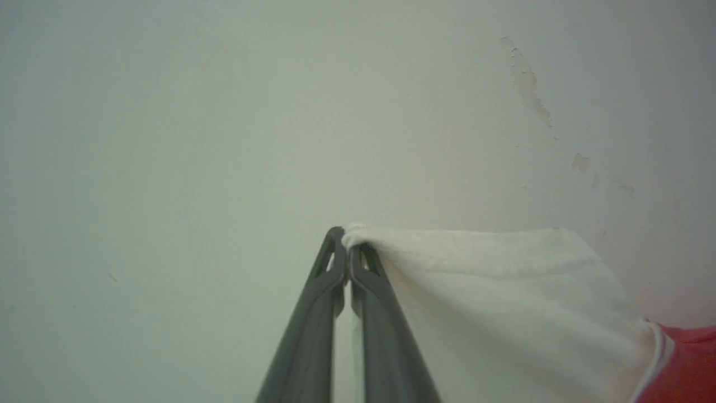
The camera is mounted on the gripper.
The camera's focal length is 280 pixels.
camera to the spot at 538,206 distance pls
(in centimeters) 20.9 centimeters, roughly.
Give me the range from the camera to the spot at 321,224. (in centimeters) I'd say 22.8 centimeters.
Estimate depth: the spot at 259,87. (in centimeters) About 28.2 centimeters.
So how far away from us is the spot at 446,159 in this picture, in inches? Depth: 8.1 inches.
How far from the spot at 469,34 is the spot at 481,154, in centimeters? It comes to 10.5 centimeters.
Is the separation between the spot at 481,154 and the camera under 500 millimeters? Yes.
